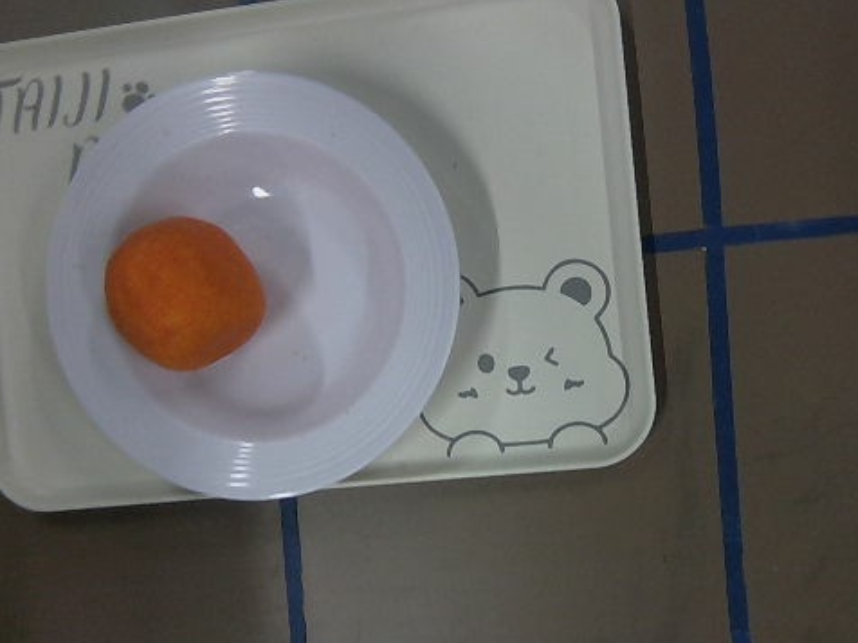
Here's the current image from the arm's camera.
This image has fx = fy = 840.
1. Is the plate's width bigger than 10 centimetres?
Yes
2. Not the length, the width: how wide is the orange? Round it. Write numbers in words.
Seven centimetres
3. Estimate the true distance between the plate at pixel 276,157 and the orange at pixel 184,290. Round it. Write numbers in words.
Ten centimetres
